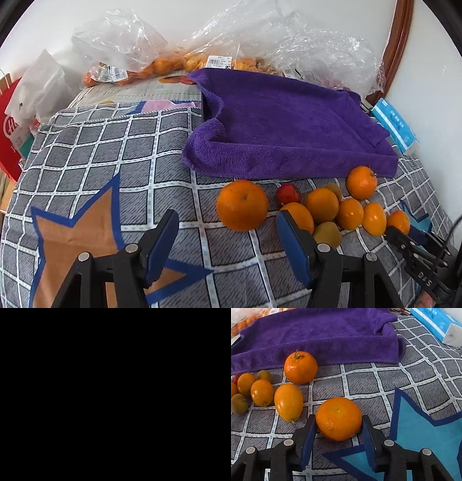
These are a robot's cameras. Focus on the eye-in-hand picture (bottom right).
Q1. Which one is closer to the lens, the blue tissue pack at (437, 324) or the oval orange fruit at (289, 402), in this image?
A1. oval orange fruit

Q2. Please work out how wide the stemmed tangerine at (300, 367) is. I need it in inches. Just the number.
A2. 1.6

Q3. Camera-to-stemmed tangerine at (300, 367) range (inches)? Just the number.
A3. 5.6

